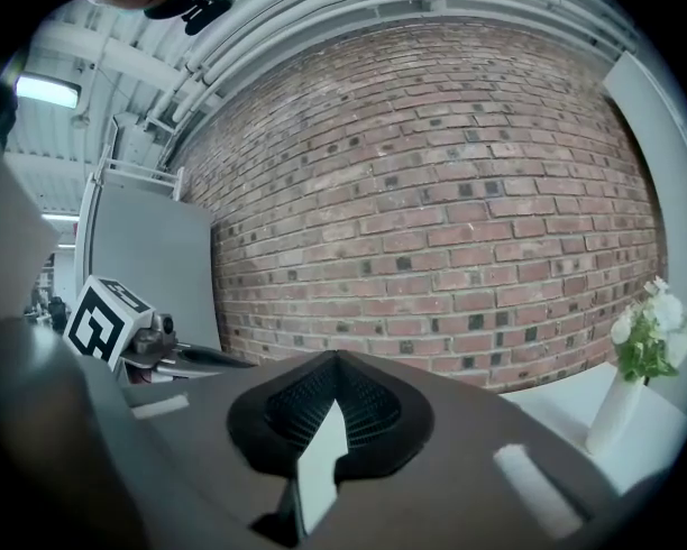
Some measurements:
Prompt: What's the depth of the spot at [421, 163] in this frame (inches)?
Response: Around 16.0 inches.

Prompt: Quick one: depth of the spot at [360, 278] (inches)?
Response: Around 19.1 inches.

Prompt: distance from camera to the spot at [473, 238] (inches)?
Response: Around 14.7 inches.

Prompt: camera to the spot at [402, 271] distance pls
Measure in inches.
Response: Around 17.5 inches.

